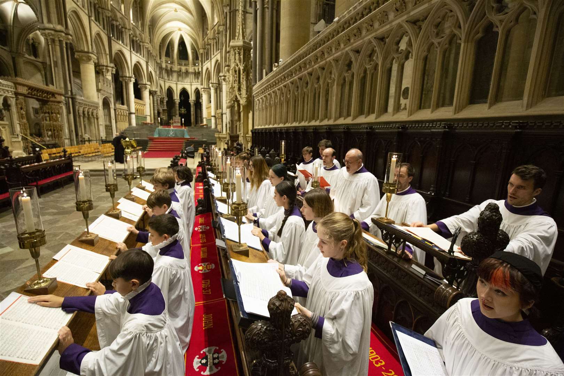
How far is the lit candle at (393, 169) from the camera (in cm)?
285.9
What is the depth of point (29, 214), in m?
1.633
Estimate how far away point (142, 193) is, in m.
4.602
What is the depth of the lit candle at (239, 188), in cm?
220.3
